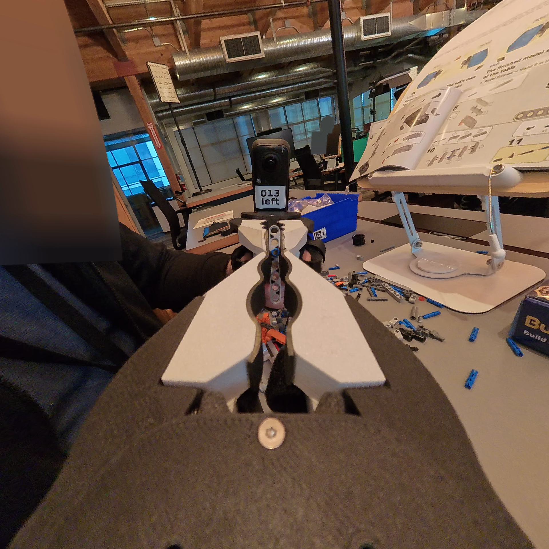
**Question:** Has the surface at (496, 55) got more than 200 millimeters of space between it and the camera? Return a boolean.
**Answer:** true

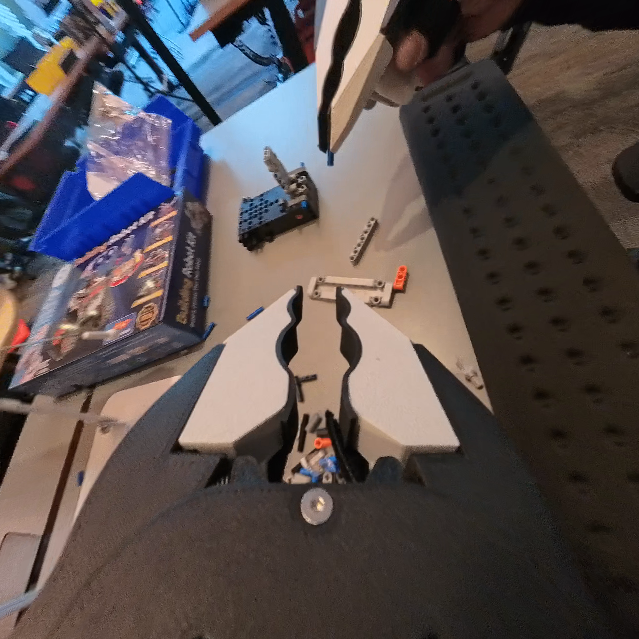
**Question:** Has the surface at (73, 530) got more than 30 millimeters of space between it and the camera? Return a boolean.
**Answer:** true

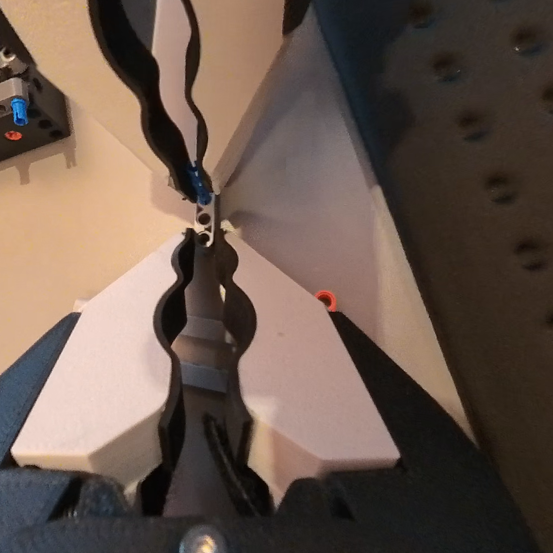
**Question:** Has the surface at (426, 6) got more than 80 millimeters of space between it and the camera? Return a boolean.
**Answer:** true

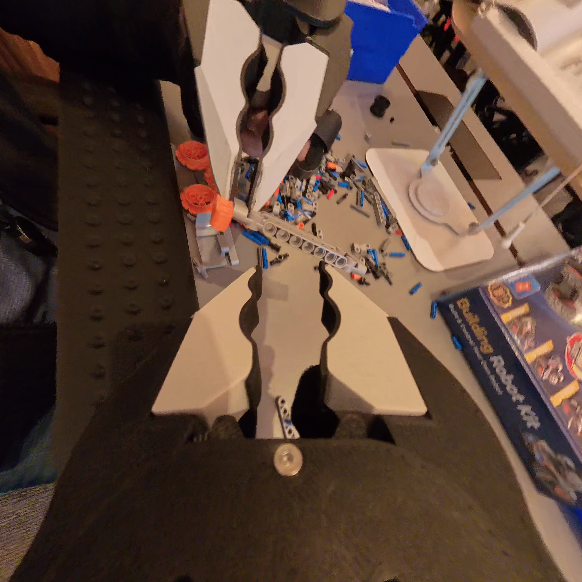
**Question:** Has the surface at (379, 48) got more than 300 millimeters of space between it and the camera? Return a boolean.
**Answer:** true

